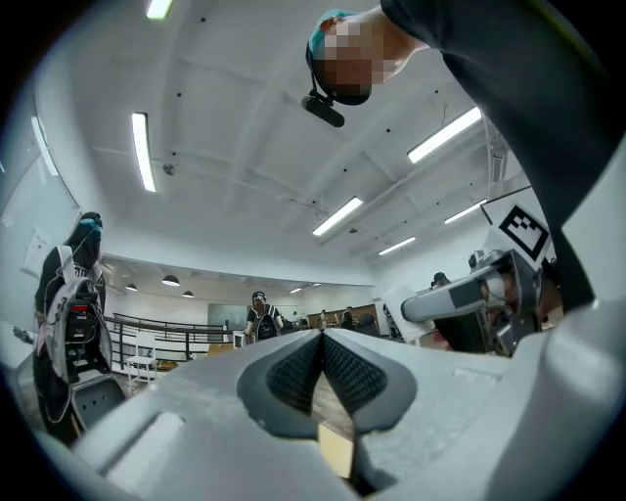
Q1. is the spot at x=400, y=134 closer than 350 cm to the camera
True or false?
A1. true

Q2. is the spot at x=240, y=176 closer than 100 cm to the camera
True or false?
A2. false

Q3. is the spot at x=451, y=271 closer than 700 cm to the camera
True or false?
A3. true

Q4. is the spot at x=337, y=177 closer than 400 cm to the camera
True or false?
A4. true

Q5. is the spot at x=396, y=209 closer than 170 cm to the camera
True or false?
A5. false

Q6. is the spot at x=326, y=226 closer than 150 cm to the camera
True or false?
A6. false

